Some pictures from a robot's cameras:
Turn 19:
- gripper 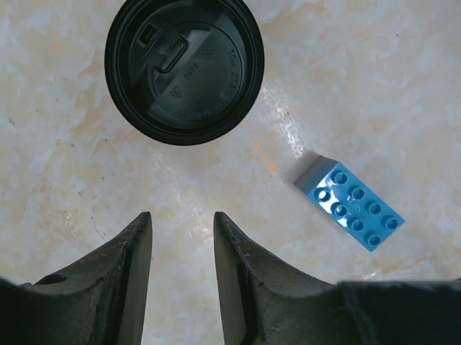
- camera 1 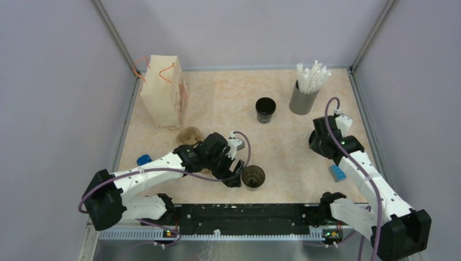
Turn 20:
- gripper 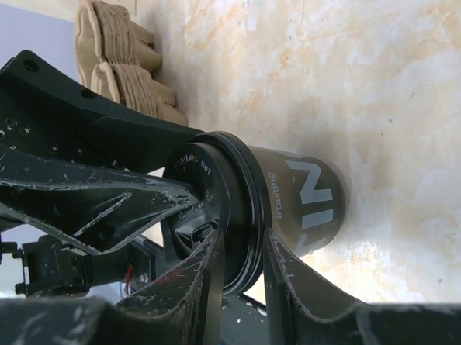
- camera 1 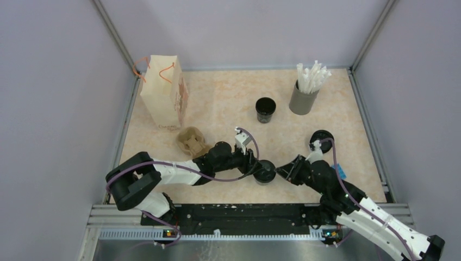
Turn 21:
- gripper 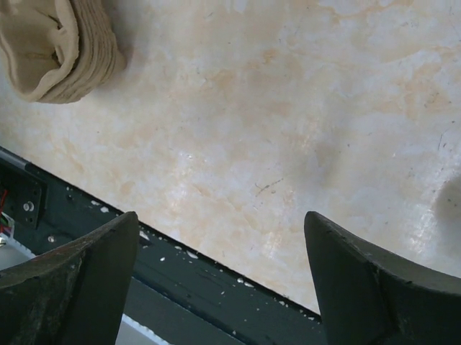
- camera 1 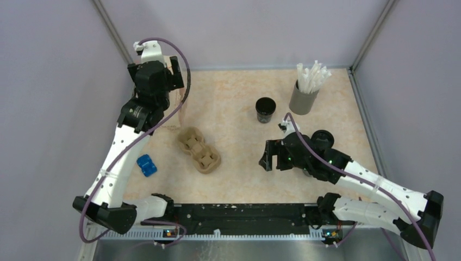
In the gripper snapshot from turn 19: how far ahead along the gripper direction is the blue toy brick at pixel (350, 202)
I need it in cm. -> 4.2 centimeters.
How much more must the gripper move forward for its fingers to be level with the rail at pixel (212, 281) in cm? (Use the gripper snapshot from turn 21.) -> 4.6 centimeters.
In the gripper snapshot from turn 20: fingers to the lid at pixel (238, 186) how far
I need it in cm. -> 2.6 centimeters.
